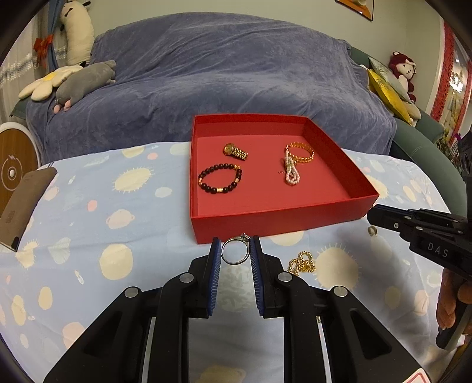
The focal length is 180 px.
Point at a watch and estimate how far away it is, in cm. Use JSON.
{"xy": [235, 151], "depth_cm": 30.1}
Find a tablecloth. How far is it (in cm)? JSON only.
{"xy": [88, 224], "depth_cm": 18.7}
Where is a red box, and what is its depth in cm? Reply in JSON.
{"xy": [283, 218], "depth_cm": 18.2}
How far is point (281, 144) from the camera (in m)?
0.347
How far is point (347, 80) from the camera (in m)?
0.908
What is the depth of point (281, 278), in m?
0.075
